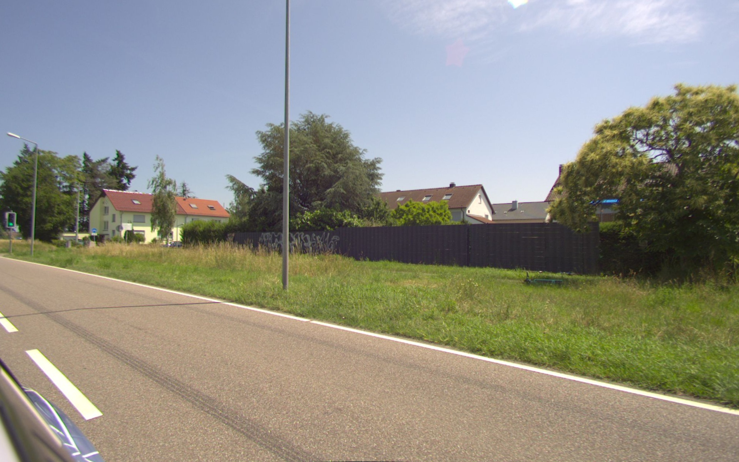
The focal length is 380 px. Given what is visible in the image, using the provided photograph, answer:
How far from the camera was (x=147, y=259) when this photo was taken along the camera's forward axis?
2242cm

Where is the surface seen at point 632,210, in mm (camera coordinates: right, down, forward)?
(7692, -544, 11010)

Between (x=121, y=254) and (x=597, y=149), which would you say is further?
(x=121, y=254)

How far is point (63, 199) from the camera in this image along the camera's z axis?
77176 mm

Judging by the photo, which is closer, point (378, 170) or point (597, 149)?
point (597, 149)

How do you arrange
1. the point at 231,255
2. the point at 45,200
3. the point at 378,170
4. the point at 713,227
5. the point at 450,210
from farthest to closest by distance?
the point at 45,200, the point at 450,210, the point at 378,170, the point at 231,255, the point at 713,227

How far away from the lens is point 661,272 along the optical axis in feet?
44.1

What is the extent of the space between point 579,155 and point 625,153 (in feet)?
4.26

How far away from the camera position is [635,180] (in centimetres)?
1315

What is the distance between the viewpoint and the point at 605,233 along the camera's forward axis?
14691 millimetres

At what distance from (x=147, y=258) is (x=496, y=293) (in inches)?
832

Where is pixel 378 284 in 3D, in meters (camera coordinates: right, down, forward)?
(0.39, 1.34, 9.70)

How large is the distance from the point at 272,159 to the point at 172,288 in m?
21.1

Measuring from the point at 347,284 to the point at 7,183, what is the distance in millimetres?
89119

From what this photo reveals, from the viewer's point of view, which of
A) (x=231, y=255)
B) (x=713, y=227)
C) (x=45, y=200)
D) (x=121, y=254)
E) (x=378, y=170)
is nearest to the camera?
(x=713, y=227)

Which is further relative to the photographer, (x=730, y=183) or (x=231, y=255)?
(x=231, y=255)

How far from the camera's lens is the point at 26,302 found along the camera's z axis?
9.11m

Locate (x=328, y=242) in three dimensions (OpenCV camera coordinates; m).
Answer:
(-2.34, 0.84, 25.02)

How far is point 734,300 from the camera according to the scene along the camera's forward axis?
7.04 meters

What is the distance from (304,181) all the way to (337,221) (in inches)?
222

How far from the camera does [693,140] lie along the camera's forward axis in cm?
1044

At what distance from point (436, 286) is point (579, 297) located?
3.47 meters

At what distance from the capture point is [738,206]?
32.1ft
